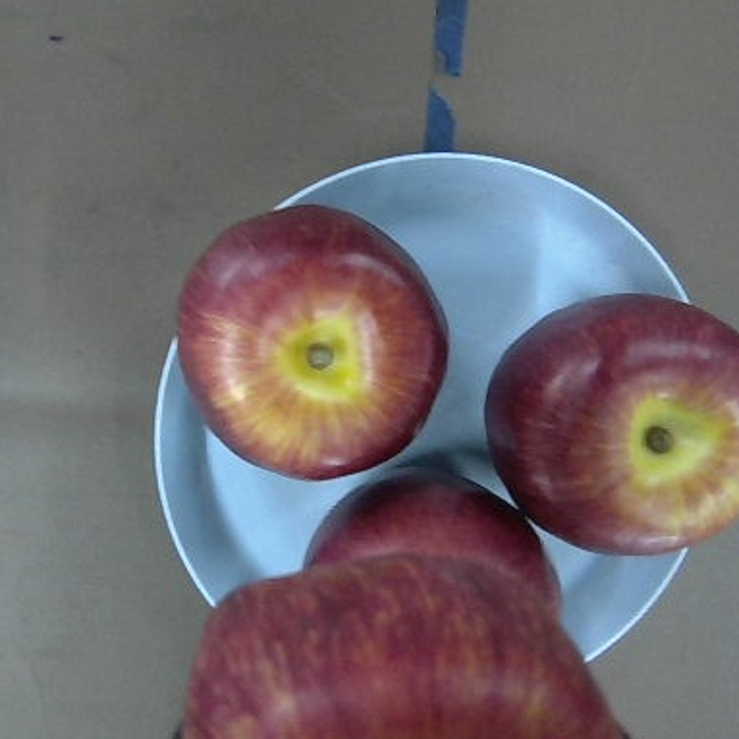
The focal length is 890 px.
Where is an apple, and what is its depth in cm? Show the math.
Position in the image: (631, 406)
Edges: (629, 294), (629, 552)
Size in pixels = 552 - 294 = 258 px
True size ~ 7.3 cm
Depth = focal length * true size / size in pixels = 890 * 7.3 / 258 = 25.2 cm
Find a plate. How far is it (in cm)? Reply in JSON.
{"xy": [510, 242], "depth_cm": 29.7}
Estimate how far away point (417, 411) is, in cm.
24.5
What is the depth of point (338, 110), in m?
0.294
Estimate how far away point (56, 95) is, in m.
0.290
